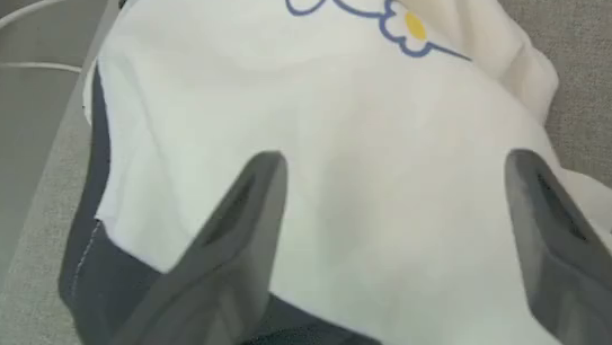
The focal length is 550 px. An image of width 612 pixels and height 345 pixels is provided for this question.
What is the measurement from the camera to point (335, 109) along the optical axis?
14.0 centimetres

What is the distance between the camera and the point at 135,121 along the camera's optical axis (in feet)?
0.58

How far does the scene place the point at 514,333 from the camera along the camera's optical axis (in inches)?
5.09

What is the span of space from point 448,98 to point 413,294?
0.05m

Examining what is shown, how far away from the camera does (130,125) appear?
0.18 m

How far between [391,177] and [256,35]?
56 millimetres

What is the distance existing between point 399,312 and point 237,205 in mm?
59

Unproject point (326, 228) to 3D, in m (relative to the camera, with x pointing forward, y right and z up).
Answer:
(0.137, 0.005, -0.013)

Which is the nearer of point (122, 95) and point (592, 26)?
point (122, 95)

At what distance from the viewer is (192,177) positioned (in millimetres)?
155

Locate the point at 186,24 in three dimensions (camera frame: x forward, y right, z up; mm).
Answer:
(172, -35, 44)

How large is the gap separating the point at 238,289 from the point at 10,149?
31.08 inches

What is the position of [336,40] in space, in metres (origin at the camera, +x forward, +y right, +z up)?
(0.145, 0.008, 0.035)

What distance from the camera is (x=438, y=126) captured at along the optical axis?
13.9cm

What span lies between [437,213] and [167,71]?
8.6 centimetres

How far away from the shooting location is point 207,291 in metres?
0.08

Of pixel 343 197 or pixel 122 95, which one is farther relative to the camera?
pixel 122 95

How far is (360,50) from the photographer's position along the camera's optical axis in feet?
0.47

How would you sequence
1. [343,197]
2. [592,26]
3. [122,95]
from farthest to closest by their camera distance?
[592,26], [122,95], [343,197]

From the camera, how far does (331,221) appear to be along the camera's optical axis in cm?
13.7

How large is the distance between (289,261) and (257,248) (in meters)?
0.05

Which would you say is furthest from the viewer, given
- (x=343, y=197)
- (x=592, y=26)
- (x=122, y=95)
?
(x=592, y=26)
